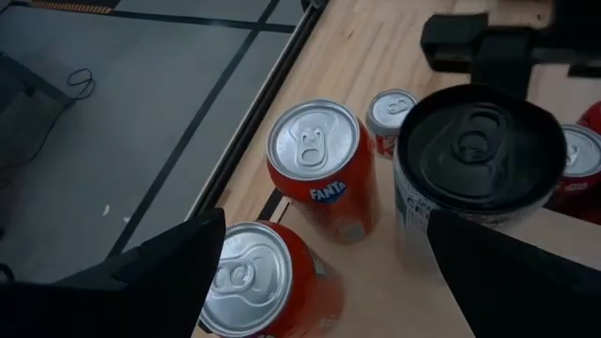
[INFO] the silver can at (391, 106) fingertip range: 10 inches
